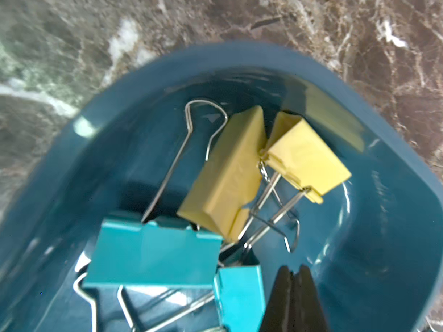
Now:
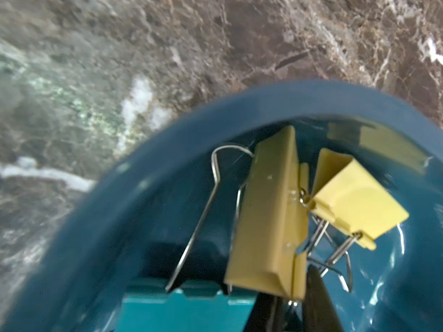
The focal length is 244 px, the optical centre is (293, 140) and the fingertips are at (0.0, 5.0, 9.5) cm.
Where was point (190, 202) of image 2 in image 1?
[165, 148]
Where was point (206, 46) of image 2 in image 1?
out of view
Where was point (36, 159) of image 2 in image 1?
[26, 81]
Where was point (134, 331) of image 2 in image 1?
[111, 251]
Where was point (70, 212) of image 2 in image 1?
[55, 135]
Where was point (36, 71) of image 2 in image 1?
[29, 0]
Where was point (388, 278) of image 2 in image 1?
[334, 238]
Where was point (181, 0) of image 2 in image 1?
out of view
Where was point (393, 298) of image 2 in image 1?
[337, 254]
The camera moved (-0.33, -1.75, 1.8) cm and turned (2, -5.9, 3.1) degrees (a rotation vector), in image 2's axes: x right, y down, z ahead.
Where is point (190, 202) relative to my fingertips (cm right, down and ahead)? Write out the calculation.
Same point in image 1: (165, 148)
Lens distortion: small, but non-square pixels can throw off triangulation
Estimated depth ~ 9.4 cm
Right of the camera ~ -4.0 cm
Down from the camera ~ 2.2 cm
Offset = (right, down, depth) - fingertips = (-4.0, 2.2, 9.4) - (0.0, 5.0, 9.5) = (-4.0, -2.8, -0.1) cm
Would closing now pinch that exact spot? no
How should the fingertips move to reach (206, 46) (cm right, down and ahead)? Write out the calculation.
Same point in image 1: out of view, so can't triangulate
Estimated depth ~ 9.3 cm
Right of the camera ~ -3.3 cm
Down from the camera ~ -3.4 cm
Offset = (right, down, depth) - fingertips = (-3.3, -3.4, 9.3) - (0.0, 5.0, 9.5) = (-3.3, -8.4, -0.2) cm
Would closing now pinch that exact spot? no
